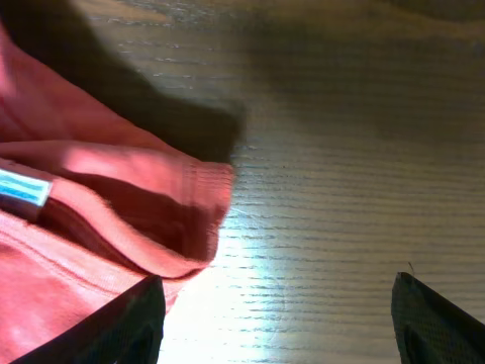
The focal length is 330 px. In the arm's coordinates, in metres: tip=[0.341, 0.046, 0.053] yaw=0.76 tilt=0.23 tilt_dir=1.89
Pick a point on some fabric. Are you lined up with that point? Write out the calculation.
Fabric: at (127, 182)
Going straight down, the gripper lands at: (262, 223)
Error right in the picture: about -0.060 m
Error up in the picture: about 0.023 m
Picture right, in the arm's axes = (cos(yaw), sin(yaw)) = (cos(0.76), sin(0.76)) = (0.725, 0.689)
Picture up, in the arm's axes = (-sin(yaw), cos(yaw)) = (-0.689, 0.725)
Move = error right * picture right + error up * picture up = -0.060 * (0.725, 0.689) + 0.023 * (-0.689, 0.725) = (-0.059, -0.025) m
Target = tip + move = (0.341, 0.046) + (-0.059, -0.025) = (0.282, 0.021) m
Distance to move = sqrt((-0.059)^2 + (-0.025)^2) = 0.064 m
Lined up (within 0.02 m)? 0.064 >= 0.02, so no
